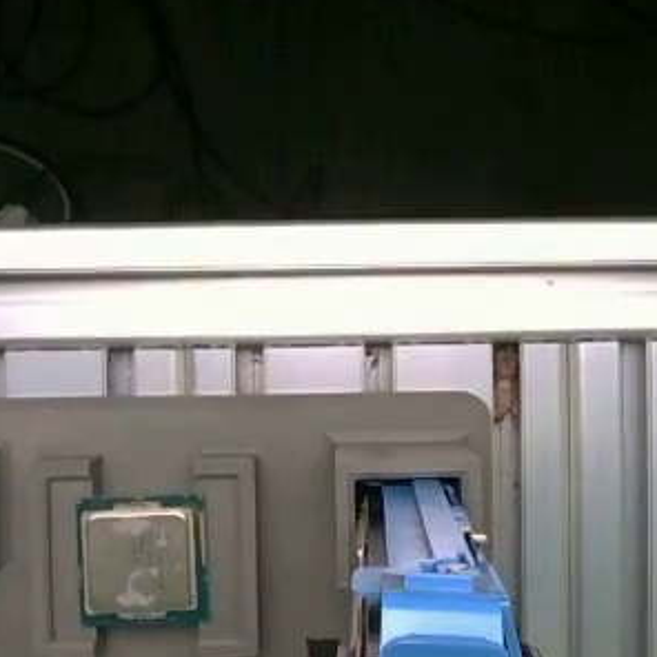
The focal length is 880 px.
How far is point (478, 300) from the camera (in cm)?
27.5
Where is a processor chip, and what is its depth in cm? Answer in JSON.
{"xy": [140, 547], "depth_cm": 25.1}
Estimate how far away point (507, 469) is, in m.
0.280
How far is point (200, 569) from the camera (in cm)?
25.3
